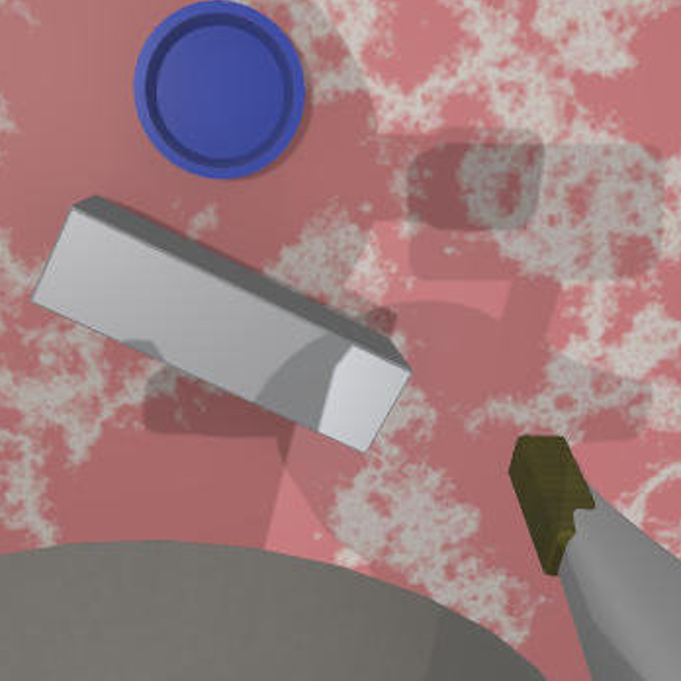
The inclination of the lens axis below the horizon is 72 degrees.
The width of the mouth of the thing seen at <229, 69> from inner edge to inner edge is 44 mm.
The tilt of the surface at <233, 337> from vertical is 90 degrees.
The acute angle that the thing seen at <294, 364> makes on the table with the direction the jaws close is 25 degrees.
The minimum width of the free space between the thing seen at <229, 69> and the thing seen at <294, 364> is 20 mm.
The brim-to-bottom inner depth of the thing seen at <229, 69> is 8 mm.
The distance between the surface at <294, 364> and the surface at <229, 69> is 91 mm.
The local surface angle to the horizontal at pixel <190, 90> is 0 degrees.
